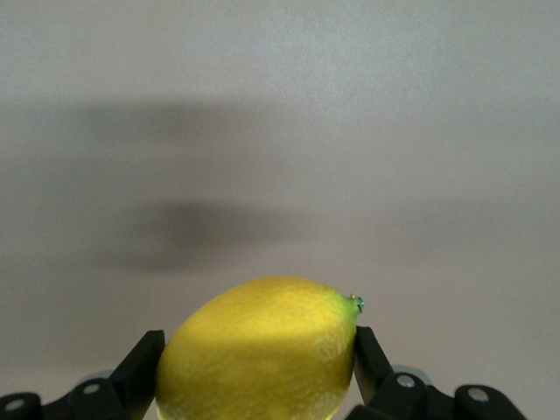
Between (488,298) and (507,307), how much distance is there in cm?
2.8

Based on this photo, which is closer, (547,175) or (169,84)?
(169,84)

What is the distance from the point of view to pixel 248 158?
0.305m

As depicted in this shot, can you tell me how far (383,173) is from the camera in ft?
1.034

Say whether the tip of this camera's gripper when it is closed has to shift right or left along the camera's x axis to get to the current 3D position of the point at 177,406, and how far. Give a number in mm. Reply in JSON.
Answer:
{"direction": "left", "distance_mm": 26}

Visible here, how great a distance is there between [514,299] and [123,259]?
415 mm

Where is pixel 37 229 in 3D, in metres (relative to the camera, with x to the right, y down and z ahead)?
(-0.231, 0.017, 0.317)

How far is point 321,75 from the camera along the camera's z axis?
285 millimetres

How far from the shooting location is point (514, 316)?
376 millimetres

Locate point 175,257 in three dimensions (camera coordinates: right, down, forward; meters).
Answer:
(-0.105, 0.045, 0.332)

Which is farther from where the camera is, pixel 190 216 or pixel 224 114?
pixel 190 216

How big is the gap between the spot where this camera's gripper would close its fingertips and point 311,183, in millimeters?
177

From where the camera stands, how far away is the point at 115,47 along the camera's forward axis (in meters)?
0.270

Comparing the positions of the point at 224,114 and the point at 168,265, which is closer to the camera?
the point at 224,114

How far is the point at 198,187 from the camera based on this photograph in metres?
0.311

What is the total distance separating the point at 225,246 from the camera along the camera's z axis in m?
0.331

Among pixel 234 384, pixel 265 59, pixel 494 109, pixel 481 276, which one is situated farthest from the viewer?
pixel 481 276

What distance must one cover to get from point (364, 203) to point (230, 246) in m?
0.136

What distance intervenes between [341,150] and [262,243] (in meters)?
0.117

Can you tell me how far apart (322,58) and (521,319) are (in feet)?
1.173

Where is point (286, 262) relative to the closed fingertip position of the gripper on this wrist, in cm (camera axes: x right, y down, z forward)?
(1.5, -0.9, 17.5)

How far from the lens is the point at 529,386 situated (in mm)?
410

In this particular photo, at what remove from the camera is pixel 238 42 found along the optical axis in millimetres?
274

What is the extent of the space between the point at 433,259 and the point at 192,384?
11.73 inches

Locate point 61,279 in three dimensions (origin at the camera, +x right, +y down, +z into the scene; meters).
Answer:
(-0.220, 0.068, 0.334)

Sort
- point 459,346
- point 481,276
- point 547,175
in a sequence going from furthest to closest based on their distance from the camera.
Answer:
point 459,346 → point 481,276 → point 547,175

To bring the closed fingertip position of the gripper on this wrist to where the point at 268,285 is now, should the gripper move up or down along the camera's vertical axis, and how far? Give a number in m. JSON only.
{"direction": "up", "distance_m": 0.029}
